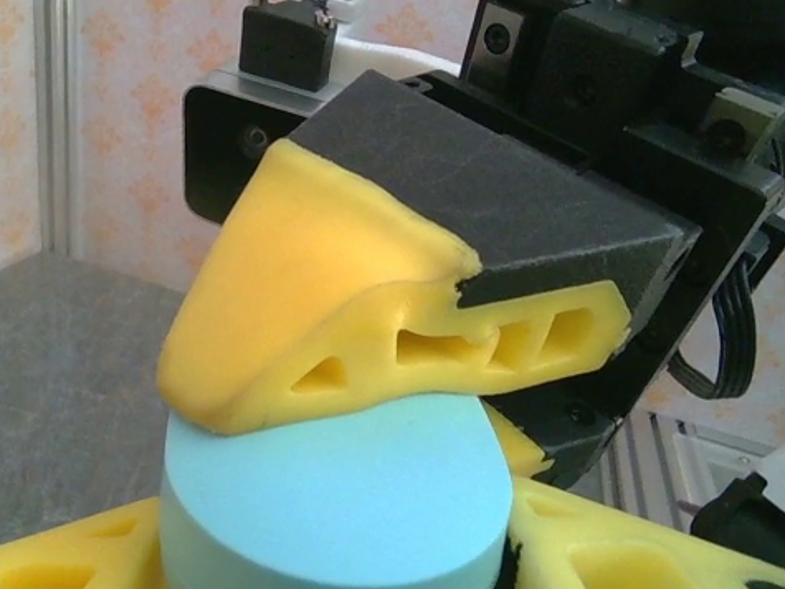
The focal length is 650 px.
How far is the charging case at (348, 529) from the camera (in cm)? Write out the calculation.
True span ≈ 3.7 cm
Edge pixels: (161, 529), (506, 529)
Span in the image = 506 - 161 = 345 px
Depth = focal length · true span / span in the image = 650 · 3.7 / 345 = 7.0 cm
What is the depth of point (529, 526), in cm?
7.4
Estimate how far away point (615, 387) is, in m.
0.13
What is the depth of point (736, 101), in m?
0.10
